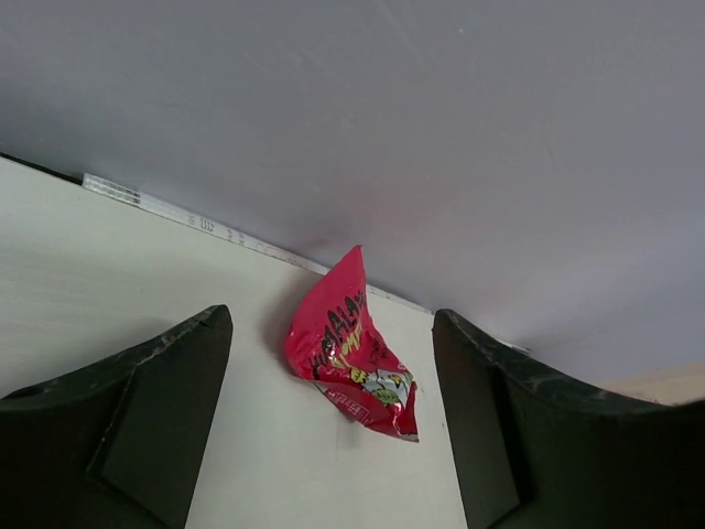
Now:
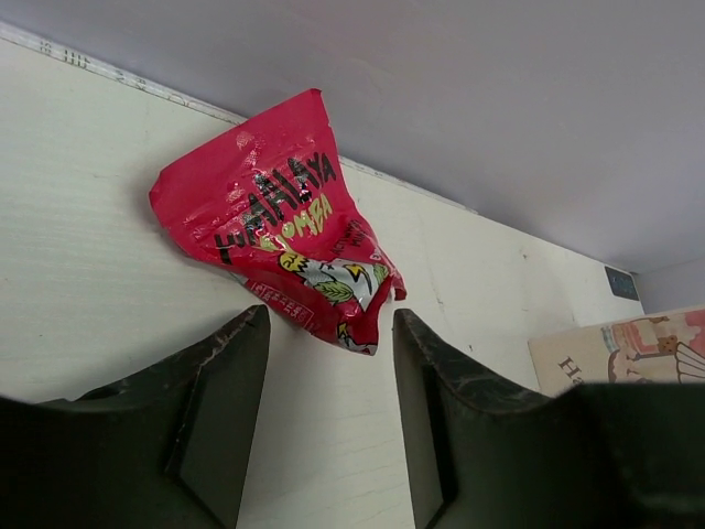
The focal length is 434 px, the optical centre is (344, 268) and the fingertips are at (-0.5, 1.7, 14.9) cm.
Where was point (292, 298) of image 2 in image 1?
[354, 400]
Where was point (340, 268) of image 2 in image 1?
[388, 379]
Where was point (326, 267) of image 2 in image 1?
[380, 379]
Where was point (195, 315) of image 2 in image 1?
[299, 419]
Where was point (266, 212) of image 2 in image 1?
[333, 337]
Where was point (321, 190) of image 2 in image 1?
[359, 316]
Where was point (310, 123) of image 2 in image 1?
[355, 269]
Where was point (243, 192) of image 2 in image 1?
[323, 324]
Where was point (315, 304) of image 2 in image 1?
[369, 404]
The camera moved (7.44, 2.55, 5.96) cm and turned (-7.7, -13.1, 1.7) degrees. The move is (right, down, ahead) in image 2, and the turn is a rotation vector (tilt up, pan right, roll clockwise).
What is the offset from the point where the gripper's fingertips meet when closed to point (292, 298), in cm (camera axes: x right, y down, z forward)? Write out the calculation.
Match in image 1: (354, 400)
Lens distortion: small
With the camera's turn undone = (354, 400) rotated by (7.7, 13.1, -1.7) degrees = (457, 340)
Parallax in x = 457 − 292 = 165 px
Pixels from centre = 457 − 344 = 113 px
Depth = (focal length × move right − pixels from centre × move ahead) ÷ parallax = (434 × 7.44 − 113 × 5.96) ÷ 165 = (3228.96 − 673.48) ÷ 165 = 2555.48 ÷ 165 = 15.5 cm
Right of the camera = (x − centre x) × depth ÷ focal length = (292 − 344) × 15.5 ÷ 434 = -1.9 cm
Down from the camera = (y − centre y) × depth ÷ focal length = (298 − 268) × 15.5 ÷ 434 = 1.1 cm
From the fingertips = (right, down, depth) − fingertips = (-1.9, 1.1, 15.5) − (-0.5, 1.7, 14.9) = (-1.4, -0.6, 0.6) cm
Between the fingers? maybe
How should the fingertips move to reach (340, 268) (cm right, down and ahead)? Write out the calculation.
Match in image 1: (388, 379)
Lens distortion: small
With the camera's turn undone = (388, 379) rotated by (7.7, 13.1, -1.7) degrees = (493, 320)
Parallax in x = 493 − 340 = 153 px
Pixels from centre = 493 − 344 = 149 px
Depth = (focal length × move right − pixels from centre × move ahead) ÷ parallax = (434 × 7.44 − 149 × 5.96) ÷ 153 = (3228.96 − 888.04) ÷ 153 = 2340.92 ÷ 153 = 15.3 cm
Right of the camera = (x − centre x) × depth ÷ focal length = (340 − 344) × 15.3 ÷ 434 = -0.1 cm
Down from the camera = (y − centre y) × depth ÷ focal length = (268 − 268) × 15.3 ÷ 434 = 0.0 cm
From the fingertips = (right, down, depth) − fingertips = (-0.1, 0.0, 15.3) − (-0.5, 1.7, 14.9) = (0.4, -1.7, 0.4) cm
Between the fingers? no
